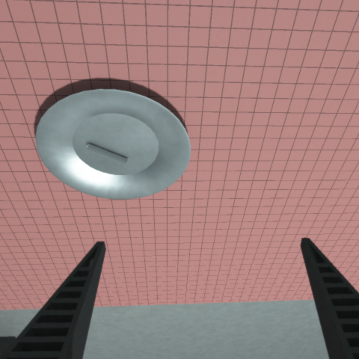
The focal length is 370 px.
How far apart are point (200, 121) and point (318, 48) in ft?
0.52

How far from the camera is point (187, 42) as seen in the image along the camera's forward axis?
1.272 feet

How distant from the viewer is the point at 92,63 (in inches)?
15.89

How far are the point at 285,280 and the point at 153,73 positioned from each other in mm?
576

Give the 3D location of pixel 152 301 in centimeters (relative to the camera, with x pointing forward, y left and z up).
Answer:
(86.1, 6.2, -28.0)

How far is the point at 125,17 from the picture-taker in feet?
1.21

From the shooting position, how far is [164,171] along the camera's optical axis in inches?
20.39

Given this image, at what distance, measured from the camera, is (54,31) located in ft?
1.24

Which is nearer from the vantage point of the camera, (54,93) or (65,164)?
(54,93)

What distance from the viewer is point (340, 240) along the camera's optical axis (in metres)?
0.69

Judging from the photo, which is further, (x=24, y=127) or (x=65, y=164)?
(x=65, y=164)

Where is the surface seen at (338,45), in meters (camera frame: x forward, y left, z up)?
(0.393, -0.170, 0.144)

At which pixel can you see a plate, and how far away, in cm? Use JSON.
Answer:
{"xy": [118, 134], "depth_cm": 47.4}

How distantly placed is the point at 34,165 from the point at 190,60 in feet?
0.86

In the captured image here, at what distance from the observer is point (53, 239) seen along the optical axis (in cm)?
65.5

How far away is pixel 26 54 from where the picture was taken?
1.296 ft

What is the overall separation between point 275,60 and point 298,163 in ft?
0.58

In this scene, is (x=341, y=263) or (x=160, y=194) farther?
(x=341, y=263)
